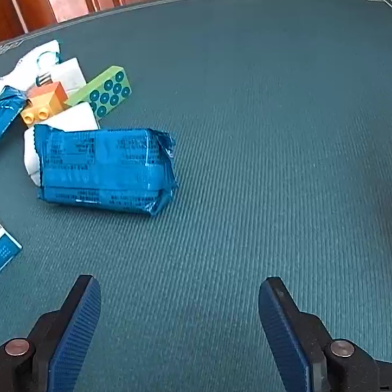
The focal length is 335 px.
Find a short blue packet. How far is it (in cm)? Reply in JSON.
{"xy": [103, 172], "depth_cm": 19.0}
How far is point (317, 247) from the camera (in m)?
0.157
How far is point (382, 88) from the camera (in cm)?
22.7
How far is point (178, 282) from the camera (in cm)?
16.3
